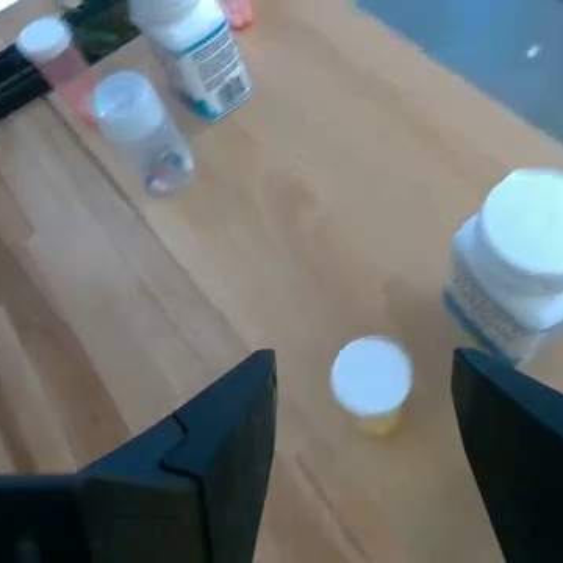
[request] Looking from the camera, where would a wedge on the pink bottle near [44, 46] stop it from drifting sideways into the large white labelled bottle near [183, 25], right or left?
[reply] right
[request] Someone meant to say 'the right one' of the pink bottle near [44, 46] and the white cap near [129, 108], as the camera sees them, but said 'the left one' by mistake. Which did they intend, the white cap near [129, 108] or the pink bottle near [44, 46]?
[reply] the white cap
[request] If you stood in front of the camera looking at it, would the large white labelled bottle near [183, 25] be on your left?
[reply] no
